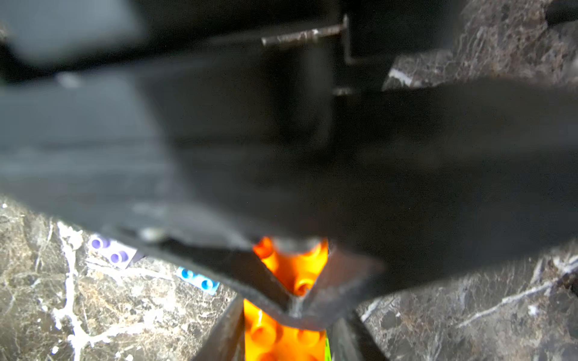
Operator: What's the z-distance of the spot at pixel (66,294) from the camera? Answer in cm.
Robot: 17.4cm
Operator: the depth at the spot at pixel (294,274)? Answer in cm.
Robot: 7.4cm
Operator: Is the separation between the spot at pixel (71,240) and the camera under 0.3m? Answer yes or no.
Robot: Yes
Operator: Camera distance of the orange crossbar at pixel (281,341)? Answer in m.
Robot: 0.078m
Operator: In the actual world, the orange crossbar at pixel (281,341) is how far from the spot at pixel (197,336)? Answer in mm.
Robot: 142mm
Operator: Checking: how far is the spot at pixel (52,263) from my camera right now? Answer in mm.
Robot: 171mm
